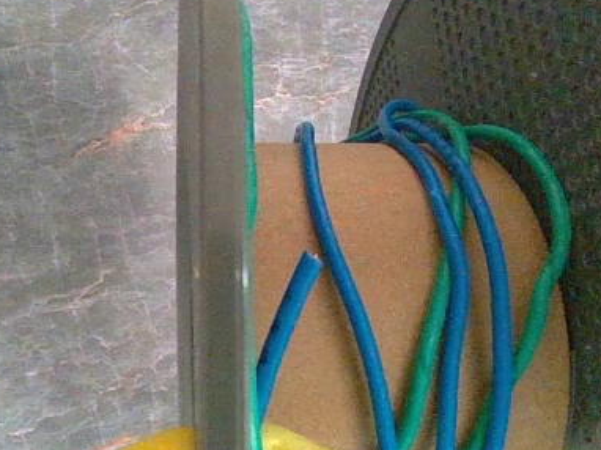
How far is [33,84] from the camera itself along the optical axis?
0.278 meters

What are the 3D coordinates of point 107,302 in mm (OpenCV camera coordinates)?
(-101, 41, 316)

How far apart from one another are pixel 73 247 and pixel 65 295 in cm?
2.5

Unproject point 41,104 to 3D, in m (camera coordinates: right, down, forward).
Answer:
(-0.123, -0.057, 0.282)

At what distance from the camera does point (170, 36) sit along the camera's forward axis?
312mm

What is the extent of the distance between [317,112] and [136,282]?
0.145m

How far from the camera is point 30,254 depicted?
290 millimetres

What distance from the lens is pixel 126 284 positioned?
1.050 feet

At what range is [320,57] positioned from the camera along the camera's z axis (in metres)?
0.366

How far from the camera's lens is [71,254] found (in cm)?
30.1

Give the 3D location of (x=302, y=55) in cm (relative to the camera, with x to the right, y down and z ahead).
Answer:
(0.1, -9.7, 35.9)

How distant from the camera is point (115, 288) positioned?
12.48 inches

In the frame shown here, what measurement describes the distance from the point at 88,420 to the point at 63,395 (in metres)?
0.021

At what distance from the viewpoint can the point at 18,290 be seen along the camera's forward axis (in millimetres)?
289

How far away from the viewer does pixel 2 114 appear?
273 mm
